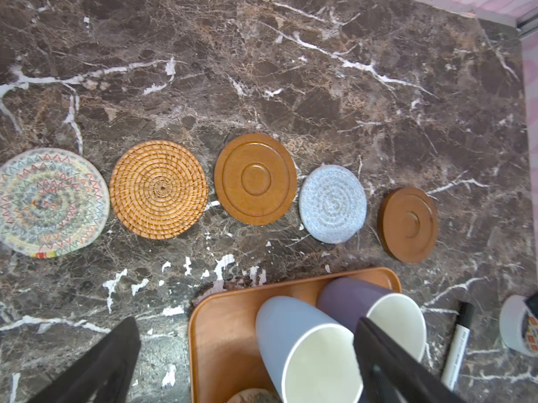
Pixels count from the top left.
Is the gap between the fingertips and the light blue mug near (301, 367) smaller than 14 cm? Yes or no? -> No
Is 10 cm more than the distance from the fingertips to the tray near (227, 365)? Yes or no? -> No
lateral offset of the rattan coaster near (157, 183) from the gripper fingers, in cm? Count right as positive. -> -9.7
Is the smooth brown coaster near (256, 177) left or right of the gripper, and by how much, in cm? Count right as positive. -> 1.8
How far ahead of the fingertips, along the approach axis, is the rattan coaster near (157, 183), in cm? -> 18.0
Determine the axial distance between the fingertips and the smooth brown coaster near (256, 177). Give it in cm. -> 21.0
